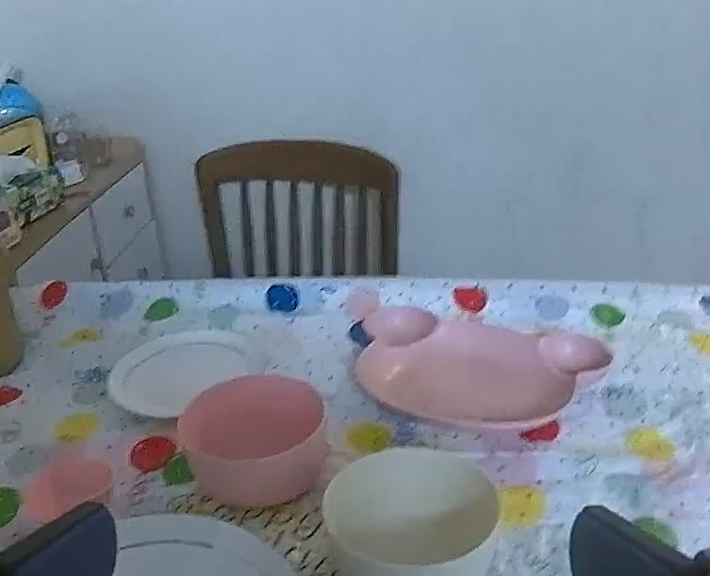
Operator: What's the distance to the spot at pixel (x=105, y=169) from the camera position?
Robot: 134.0 cm.
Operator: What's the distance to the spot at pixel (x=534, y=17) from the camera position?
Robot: 128.1 cm.
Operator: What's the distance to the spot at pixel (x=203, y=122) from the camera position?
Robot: 142.3 cm.
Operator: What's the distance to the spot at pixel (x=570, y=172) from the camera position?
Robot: 141.0 cm.
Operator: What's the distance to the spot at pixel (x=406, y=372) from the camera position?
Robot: 64.9 cm.
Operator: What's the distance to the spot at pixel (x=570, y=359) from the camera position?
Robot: 62.1 cm.
